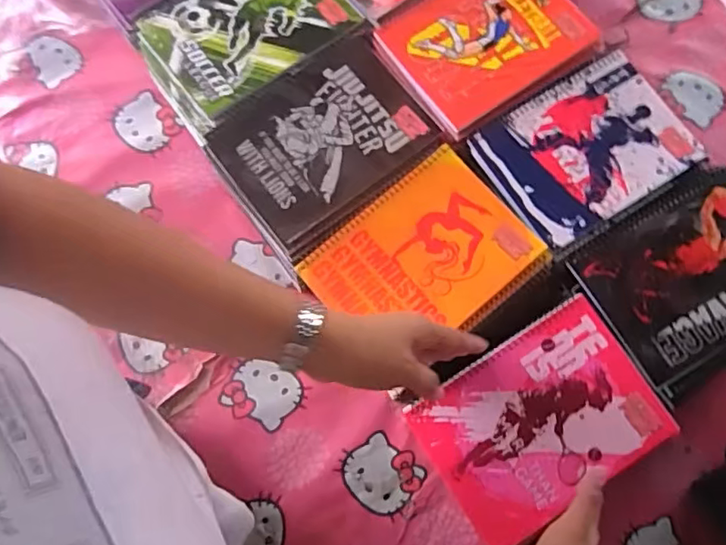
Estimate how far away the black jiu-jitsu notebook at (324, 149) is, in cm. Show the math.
Opposite edges: (242, 202), (399, 84)
Actual size ~ 20.2 cm
Size in the image = sqrt((399 - 242)**2 + (202 - 84)**2) = 196 px
Focal length ~ 580 px
Distance from the camera = focal length * actual size / size in the image = 580 * 20.2 / 196 = 59.8 cm
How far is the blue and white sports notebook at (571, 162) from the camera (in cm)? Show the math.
Opposite edges: (504, 201), (661, 98)
Actual size ~ 19.5 cm
Size in the image = sqrt((661 - 504)**2 + (201 - 98)**2) = 188 px
Distance from the camera = focal length * actual size / size in the image = 580 * 19.5 / 188 = 60.2 cm
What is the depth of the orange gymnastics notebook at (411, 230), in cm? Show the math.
Opposite edges: (337, 310), (485, 184)
Actual size ~ 18.8 cm
Size in the image = sqrt((485 - 337)**2 + (310 - 184)**2) = 194 px
Distance from the camera = focal length * actual size / size in the image = 580 * 18.8 / 194 = 56.2 cm
